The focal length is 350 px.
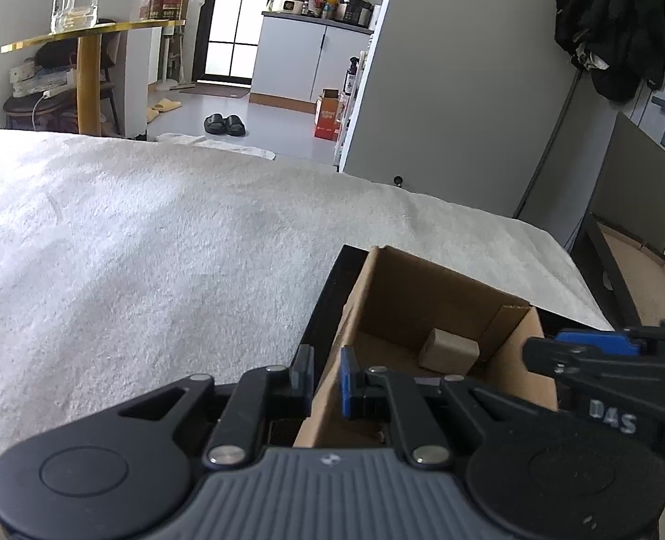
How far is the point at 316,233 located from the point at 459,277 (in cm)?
22.5

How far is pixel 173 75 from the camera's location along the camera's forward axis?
2.356 m

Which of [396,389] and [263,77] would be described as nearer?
[396,389]

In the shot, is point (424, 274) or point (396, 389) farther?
point (424, 274)

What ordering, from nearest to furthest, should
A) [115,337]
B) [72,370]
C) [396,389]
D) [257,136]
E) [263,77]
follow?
[396,389] → [72,370] → [115,337] → [257,136] → [263,77]

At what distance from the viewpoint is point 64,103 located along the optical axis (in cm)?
89.5

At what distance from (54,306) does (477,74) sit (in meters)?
1.469

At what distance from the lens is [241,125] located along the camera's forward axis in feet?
5.682

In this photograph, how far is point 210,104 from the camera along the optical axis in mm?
2118

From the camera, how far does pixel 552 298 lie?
43.0 cm

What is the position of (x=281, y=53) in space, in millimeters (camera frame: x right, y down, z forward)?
(-351, -1498, 2057)

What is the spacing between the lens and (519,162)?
135.3 cm

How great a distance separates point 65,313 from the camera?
9.51 inches

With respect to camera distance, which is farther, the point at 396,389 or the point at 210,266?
the point at 210,266

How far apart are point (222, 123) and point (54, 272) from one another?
165.9 centimetres

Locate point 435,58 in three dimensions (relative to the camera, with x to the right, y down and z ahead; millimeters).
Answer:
(401, -820, 1127)

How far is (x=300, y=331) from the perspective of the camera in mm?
306

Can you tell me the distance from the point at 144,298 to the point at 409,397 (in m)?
0.280

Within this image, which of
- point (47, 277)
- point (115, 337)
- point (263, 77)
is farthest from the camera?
point (263, 77)

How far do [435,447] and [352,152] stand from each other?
146.6 cm

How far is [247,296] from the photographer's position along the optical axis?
326 mm

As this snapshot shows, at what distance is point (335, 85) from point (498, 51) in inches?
53.32

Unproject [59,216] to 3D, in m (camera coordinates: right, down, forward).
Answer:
(-0.355, -0.070, 0.346)
